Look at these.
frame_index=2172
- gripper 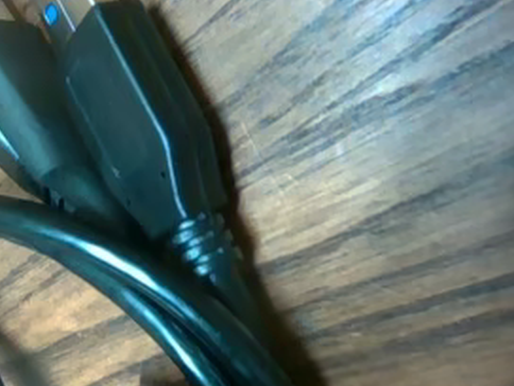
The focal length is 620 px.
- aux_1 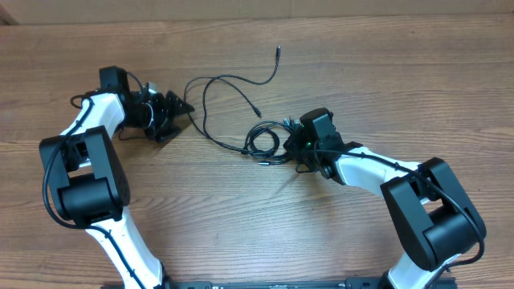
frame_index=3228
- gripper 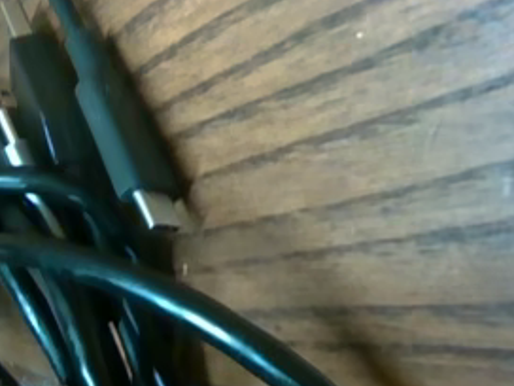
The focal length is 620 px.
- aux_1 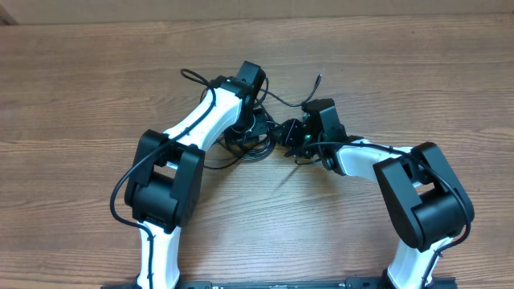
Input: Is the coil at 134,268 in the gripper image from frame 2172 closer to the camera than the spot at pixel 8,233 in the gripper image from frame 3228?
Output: Yes
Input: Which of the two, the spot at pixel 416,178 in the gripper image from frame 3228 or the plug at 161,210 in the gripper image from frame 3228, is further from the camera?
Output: The plug at 161,210 in the gripper image from frame 3228
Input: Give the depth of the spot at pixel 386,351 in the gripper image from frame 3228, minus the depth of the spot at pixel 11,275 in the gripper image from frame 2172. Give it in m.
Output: -0.026 m
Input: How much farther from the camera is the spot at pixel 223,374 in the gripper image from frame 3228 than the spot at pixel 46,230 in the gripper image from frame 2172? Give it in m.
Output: 0.022 m
